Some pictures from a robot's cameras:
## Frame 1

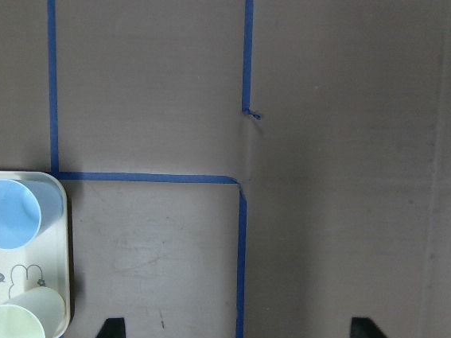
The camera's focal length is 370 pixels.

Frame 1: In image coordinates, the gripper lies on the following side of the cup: right.
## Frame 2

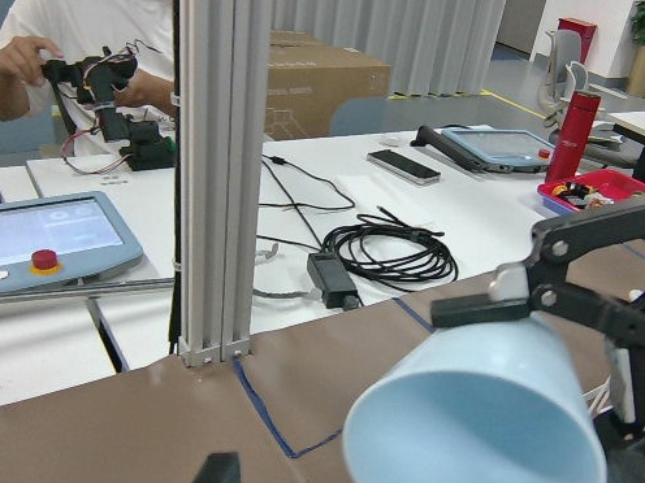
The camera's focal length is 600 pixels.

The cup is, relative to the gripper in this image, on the right.
